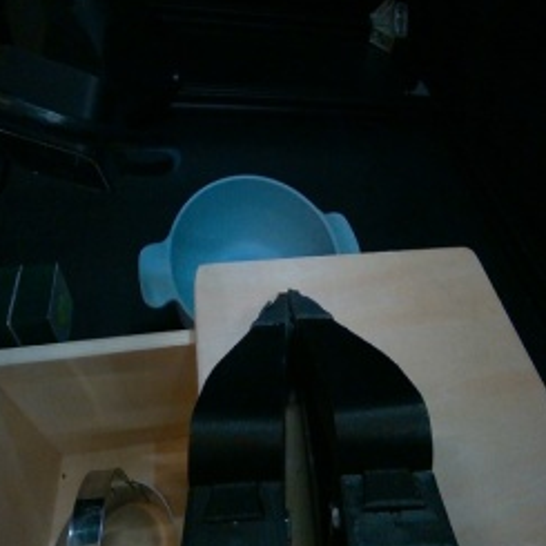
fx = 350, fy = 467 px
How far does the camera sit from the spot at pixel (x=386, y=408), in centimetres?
~7.4 centimetres
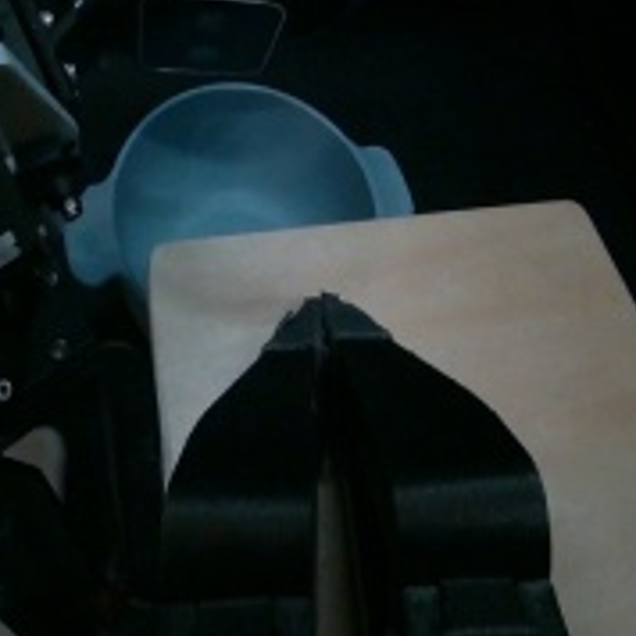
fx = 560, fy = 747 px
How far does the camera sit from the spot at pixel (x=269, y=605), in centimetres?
~7.4 centimetres
